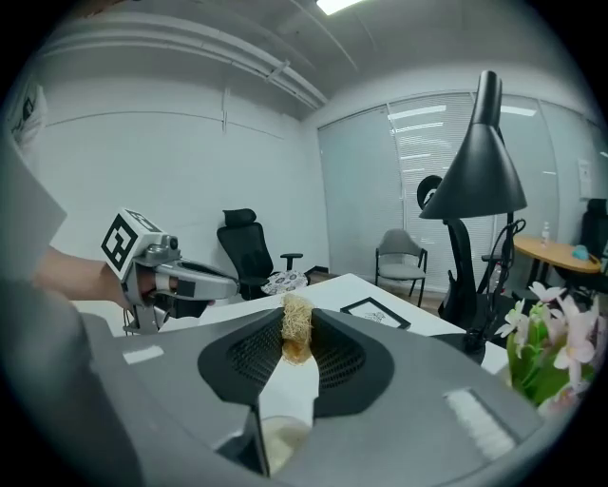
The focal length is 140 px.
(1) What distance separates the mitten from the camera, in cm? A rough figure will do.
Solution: can't see any mitten
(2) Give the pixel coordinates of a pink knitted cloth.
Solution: no pink knitted cloth in view
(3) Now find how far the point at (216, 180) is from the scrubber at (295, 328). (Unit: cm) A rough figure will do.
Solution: 149
